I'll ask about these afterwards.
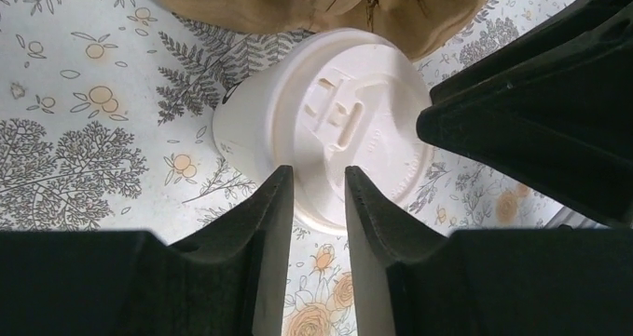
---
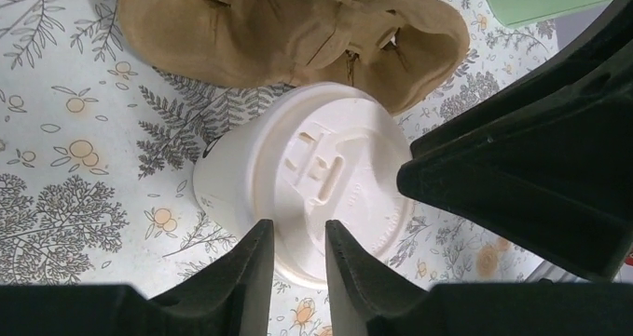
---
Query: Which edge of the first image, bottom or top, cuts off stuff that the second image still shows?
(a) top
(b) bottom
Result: a
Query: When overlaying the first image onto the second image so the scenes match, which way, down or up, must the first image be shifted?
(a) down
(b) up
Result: a
